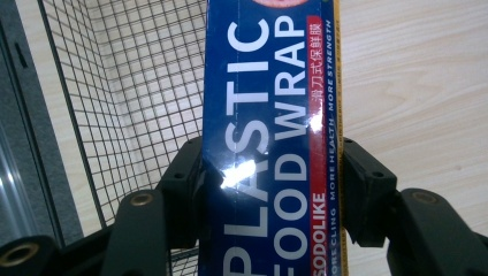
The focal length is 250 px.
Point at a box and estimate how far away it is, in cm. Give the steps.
Position in the image: (272, 153)
Edges: (203, 138), (341, 138)
Span in pixels = 341 − 203 = 138 px
Physical span ≈ 4.4 cm
Distance from the camera = focal length × physical span ÷ span in pixels = 250 × 4.4 ÷ 138 = 8.0 cm
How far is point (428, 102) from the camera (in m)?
0.265
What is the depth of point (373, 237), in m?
0.074
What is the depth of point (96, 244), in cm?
6.4
